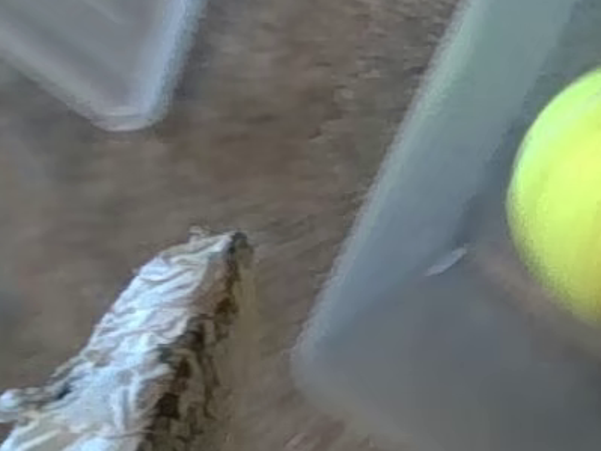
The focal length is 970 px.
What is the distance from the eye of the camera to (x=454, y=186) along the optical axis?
0.305m

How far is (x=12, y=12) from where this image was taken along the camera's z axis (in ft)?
1.269

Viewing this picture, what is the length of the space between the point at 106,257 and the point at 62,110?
0.191 feet

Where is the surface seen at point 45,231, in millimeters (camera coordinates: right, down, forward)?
(-99, 4, 419)

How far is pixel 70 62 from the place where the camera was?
0.381m

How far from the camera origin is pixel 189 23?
34.8 centimetres

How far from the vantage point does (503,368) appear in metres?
0.294

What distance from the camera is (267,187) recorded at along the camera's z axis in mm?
356

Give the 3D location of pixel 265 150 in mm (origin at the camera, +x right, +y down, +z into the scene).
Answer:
(-10, -25, 351)

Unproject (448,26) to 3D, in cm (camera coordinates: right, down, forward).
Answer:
(4.6, -6.0, 30.0)

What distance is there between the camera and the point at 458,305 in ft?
1.019

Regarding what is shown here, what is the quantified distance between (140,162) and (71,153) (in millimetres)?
32

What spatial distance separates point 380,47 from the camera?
31.6cm

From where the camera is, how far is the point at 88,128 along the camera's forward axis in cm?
38.8
